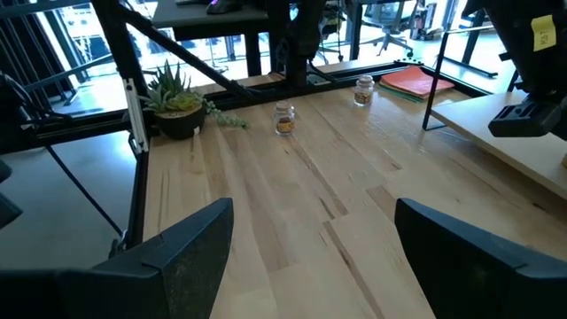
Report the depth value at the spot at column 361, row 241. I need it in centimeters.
36.1 centimeters

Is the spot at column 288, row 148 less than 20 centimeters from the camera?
No

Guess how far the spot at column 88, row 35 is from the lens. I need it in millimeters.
2856 millimeters

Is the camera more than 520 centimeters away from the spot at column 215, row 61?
No

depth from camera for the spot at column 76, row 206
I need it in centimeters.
149.1 centimeters

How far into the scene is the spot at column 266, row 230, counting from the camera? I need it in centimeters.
38.1 centimeters

